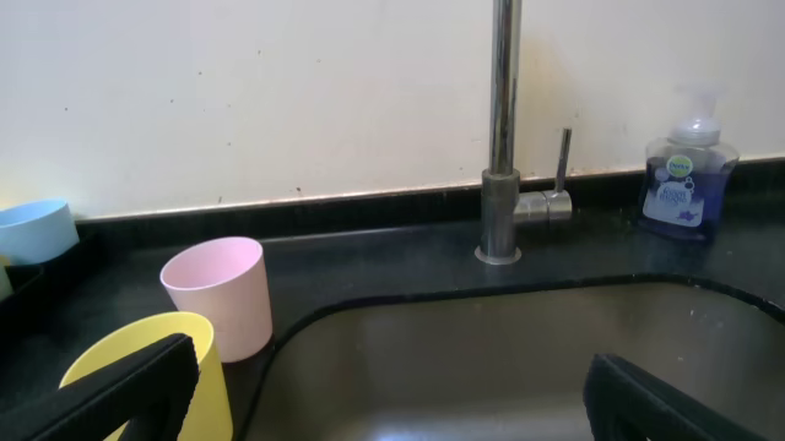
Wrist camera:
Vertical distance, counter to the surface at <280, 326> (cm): 0.0
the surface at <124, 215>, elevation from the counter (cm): 4.6
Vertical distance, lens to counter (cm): 24.3
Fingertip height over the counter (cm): 16.7
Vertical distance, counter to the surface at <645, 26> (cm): 20.7
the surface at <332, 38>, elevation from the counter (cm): 22.5
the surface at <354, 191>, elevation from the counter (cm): 5.0
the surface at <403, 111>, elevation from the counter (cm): 14.1
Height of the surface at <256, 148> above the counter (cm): 11.5
